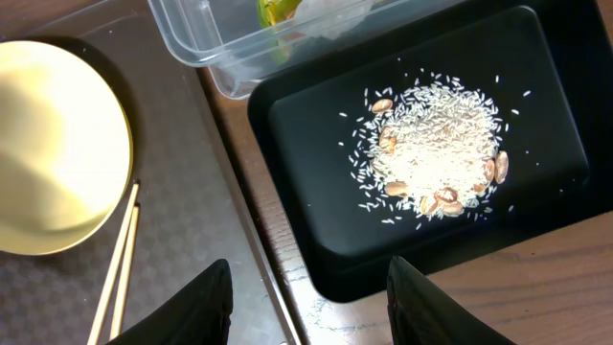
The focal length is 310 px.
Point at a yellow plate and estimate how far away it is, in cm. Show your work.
Position in the image: (64, 129)
Opposite edges: (66, 51), (66, 248)
Size in the image = 248 - 51 = 197 px
Actual size ≈ 17.5 cm
Depth = focal length * actual size / size in the image = 310 * 17.5 / 197 = 27.5 cm
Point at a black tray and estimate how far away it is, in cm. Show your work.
Position in the image: (534, 42)
Opposite edges: (410, 25), (490, 251)
Size in the image = sqrt((490 - 410)^2 + (251 - 25)^2) = 240 px
Actual size ≈ 19.6 cm
Depth = focal length * actual size / size in the image = 310 * 19.6 / 240 = 25.3 cm
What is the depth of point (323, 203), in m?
0.28
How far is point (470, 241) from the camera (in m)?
0.27
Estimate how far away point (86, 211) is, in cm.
28.7
